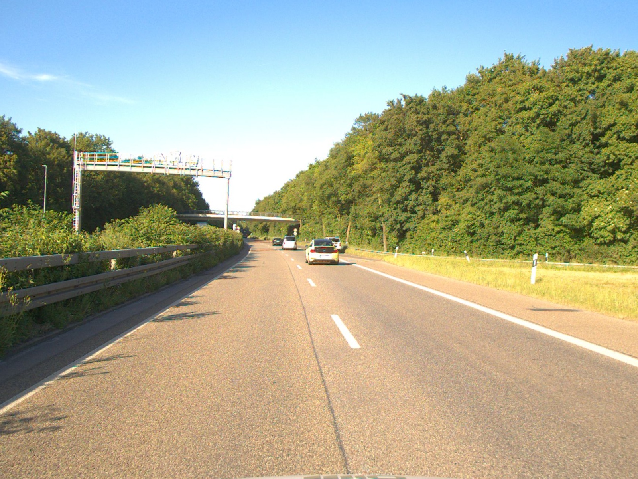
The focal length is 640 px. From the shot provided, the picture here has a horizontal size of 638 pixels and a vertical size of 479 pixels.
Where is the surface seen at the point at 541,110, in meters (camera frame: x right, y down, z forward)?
(15.83, -8.73, 45.78)

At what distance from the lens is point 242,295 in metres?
17.2

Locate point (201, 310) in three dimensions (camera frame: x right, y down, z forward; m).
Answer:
(-2.46, 1.42, 13.50)

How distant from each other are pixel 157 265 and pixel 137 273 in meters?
2.40

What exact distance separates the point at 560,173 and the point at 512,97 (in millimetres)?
13208

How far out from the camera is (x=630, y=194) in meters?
38.5

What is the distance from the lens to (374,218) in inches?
2832

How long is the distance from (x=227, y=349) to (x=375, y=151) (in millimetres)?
55015

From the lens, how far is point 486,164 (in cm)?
5302

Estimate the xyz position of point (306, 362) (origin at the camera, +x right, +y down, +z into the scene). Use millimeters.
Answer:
(-151, 1477, 8144)

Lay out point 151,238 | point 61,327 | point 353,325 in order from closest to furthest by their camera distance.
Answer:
point 61,327, point 353,325, point 151,238

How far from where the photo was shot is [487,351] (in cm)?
908

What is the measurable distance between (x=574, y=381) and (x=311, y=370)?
2.96m

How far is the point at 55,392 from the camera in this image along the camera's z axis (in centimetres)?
632

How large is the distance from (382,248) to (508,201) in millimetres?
25646

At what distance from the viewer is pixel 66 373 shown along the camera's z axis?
23.7ft

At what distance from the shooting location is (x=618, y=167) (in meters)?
41.4

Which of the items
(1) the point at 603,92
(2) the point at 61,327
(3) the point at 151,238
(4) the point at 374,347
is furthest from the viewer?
(1) the point at 603,92

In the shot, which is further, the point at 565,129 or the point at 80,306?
the point at 565,129

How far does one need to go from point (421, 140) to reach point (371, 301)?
4789 centimetres

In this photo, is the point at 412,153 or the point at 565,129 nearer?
the point at 565,129

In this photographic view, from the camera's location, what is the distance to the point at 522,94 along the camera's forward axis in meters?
47.7

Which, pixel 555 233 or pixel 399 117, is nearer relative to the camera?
pixel 555 233
